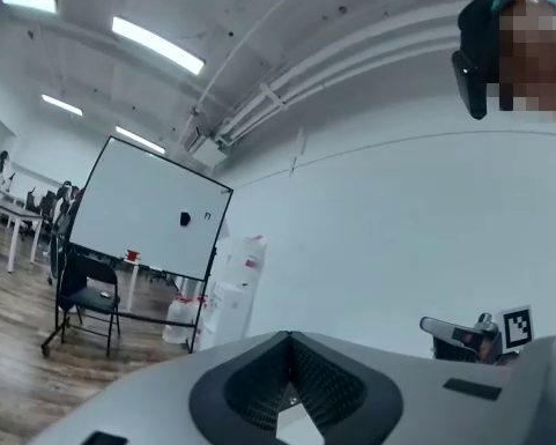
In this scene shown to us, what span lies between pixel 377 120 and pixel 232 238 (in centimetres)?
161.9

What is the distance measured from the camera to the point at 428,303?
1.950ft

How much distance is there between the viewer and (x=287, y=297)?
121.4 centimetres

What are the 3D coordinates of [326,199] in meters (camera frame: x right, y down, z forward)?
(0.371, -0.184, 1.323)

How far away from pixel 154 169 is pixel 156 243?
1.965 feet

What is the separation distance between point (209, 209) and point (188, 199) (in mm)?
199

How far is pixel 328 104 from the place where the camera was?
184.2 cm

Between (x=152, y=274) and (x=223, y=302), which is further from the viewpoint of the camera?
(x=152, y=274)

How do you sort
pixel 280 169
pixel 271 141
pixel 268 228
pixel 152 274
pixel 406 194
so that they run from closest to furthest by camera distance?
1. pixel 406 194
2. pixel 268 228
3. pixel 280 169
4. pixel 271 141
5. pixel 152 274

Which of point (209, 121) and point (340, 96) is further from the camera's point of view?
point (209, 121)

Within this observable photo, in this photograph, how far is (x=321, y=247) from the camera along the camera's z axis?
1.18 meters

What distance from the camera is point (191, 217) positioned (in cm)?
142.1

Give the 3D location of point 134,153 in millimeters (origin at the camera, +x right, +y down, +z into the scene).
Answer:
(-1145, -591, 1175)

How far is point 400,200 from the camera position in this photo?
0.90 m

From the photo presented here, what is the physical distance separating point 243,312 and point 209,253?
1.989ft

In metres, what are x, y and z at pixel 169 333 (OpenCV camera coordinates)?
(-1.188, 1.145, 1.477)

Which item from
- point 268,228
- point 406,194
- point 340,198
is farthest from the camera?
point 268,228

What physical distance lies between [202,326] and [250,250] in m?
0.89

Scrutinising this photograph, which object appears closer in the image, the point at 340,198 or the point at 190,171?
the point at 340,198

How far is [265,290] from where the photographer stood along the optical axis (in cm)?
140.9

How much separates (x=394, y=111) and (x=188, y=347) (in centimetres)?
296.6

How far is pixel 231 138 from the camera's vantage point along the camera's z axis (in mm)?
2506

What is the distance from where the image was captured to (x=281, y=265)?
4.562 ft
